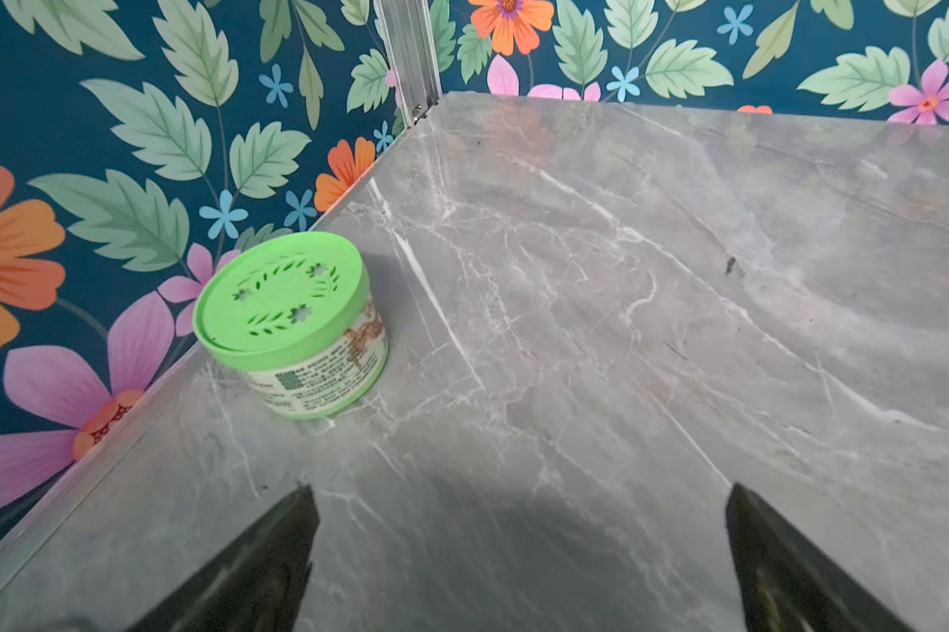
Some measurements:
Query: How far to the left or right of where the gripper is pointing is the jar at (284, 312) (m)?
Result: 0.102 metres to the left
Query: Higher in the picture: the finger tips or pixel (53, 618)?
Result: the finger tips
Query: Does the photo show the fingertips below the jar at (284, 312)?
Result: yes
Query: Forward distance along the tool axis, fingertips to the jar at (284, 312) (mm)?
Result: 89 millimetres
